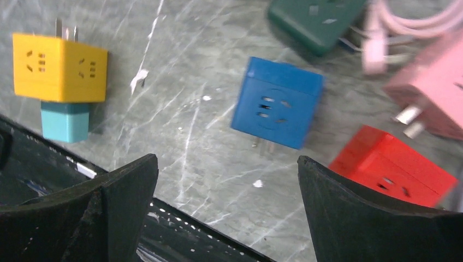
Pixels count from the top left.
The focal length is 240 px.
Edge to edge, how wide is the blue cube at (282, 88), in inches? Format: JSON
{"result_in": 2.2}
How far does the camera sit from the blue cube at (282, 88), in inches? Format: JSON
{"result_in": 7.0}
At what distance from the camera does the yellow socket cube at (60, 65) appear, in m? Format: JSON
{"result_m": 0.216}
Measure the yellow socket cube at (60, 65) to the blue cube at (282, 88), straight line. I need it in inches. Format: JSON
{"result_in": 8.0}
